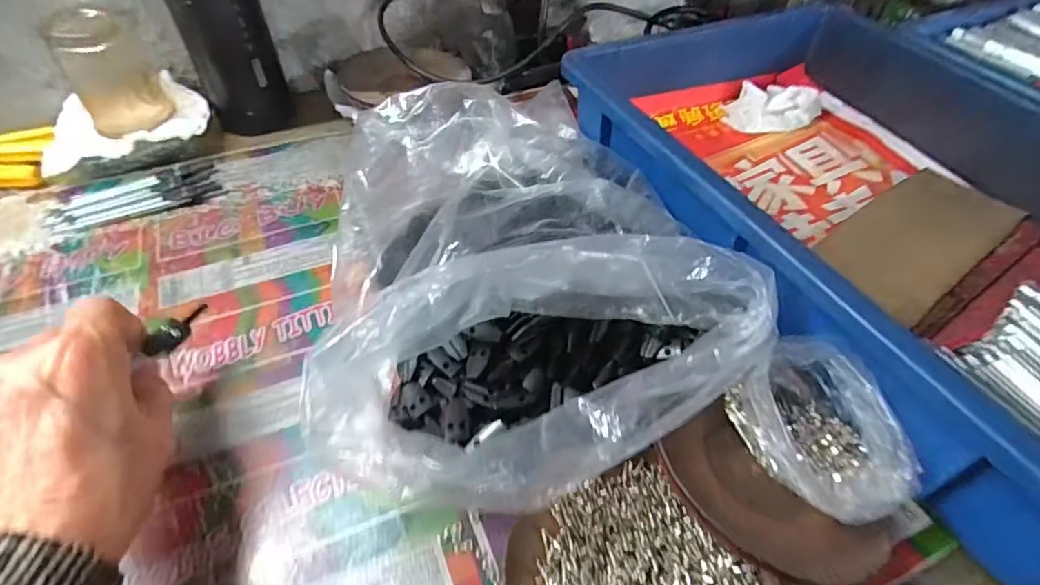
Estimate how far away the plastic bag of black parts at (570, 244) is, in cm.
32.8
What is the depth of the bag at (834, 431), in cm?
26.5
